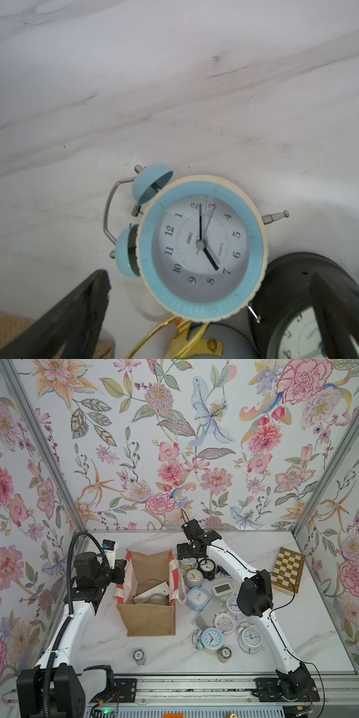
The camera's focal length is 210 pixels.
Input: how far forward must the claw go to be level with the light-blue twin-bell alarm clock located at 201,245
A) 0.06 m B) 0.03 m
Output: B)
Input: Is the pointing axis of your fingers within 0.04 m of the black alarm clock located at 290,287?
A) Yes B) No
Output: B)
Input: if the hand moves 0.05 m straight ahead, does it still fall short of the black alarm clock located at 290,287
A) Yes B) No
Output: B)
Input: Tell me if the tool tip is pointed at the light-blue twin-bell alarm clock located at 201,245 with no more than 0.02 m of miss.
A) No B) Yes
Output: B)
